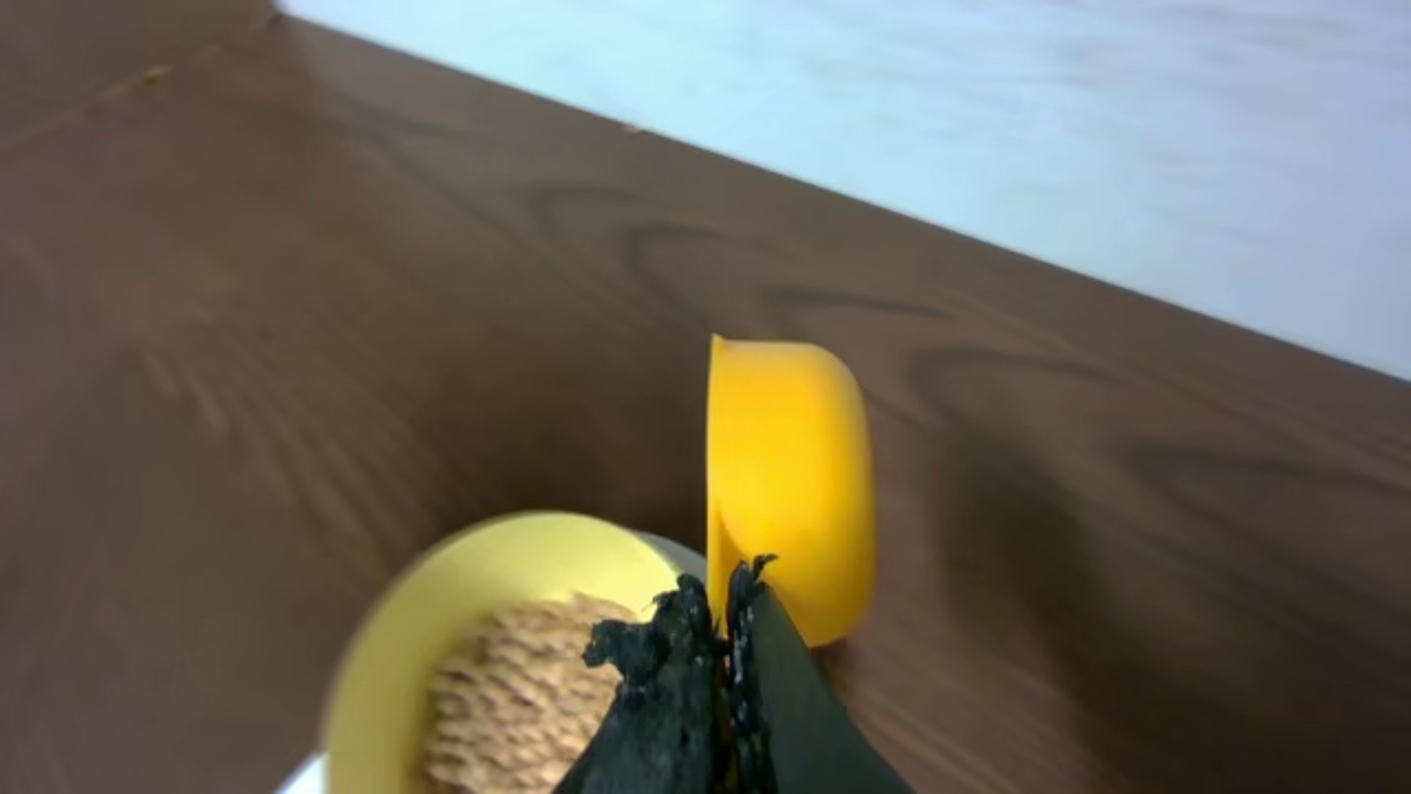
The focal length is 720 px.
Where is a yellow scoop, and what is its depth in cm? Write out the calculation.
Position in the image: (785, 426)
Endpoints: (708, 491), (871, 491)
Apparent span = 871 - 708 = 163 px
Real span ≈ 2.9 cm
Distance from the camera = focal length * real span / apparent span = 720 * 2.9 / 163 = 12.8 cm
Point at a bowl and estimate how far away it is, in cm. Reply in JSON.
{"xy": [536, 554], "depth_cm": 25.6}
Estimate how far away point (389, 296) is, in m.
0.460
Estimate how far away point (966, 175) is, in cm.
40.0
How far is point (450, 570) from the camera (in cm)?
24.9
